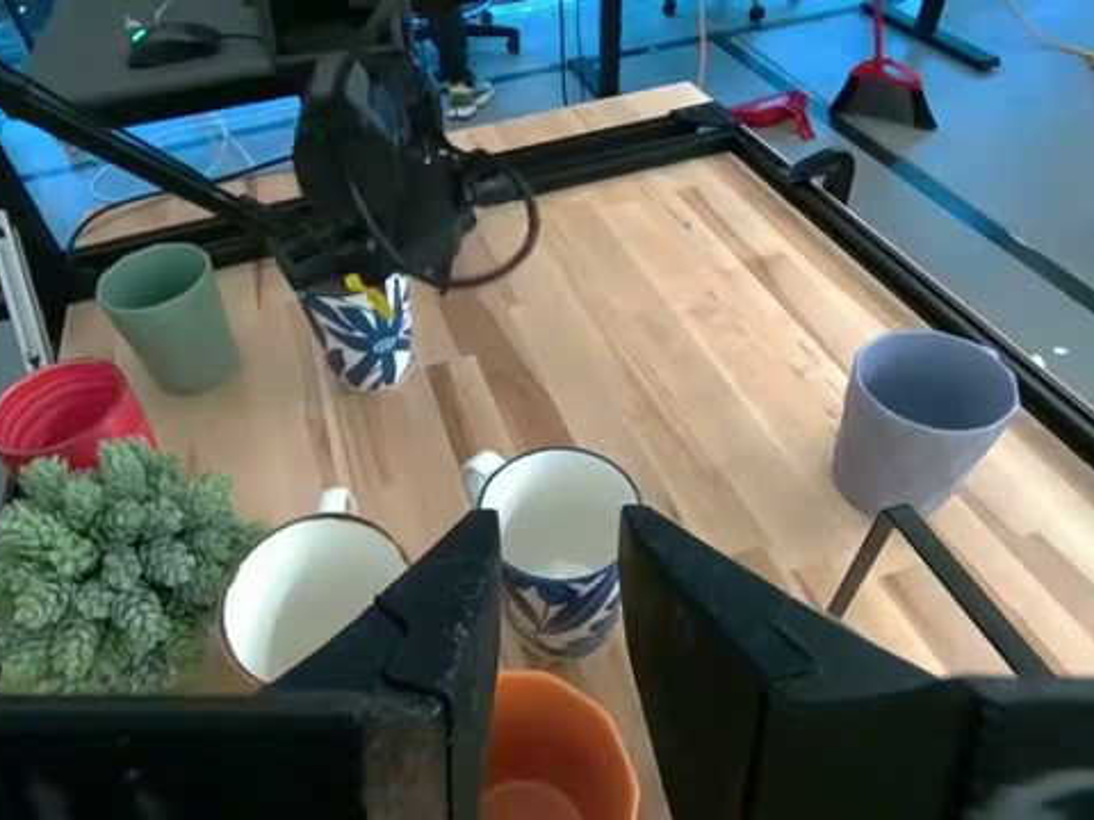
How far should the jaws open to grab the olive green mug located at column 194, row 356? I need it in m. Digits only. 0.076
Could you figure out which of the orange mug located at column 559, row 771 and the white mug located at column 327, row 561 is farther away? white mug
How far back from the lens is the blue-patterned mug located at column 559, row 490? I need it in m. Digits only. 0.408
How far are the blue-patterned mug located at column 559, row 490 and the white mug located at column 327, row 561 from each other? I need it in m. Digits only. 0.129
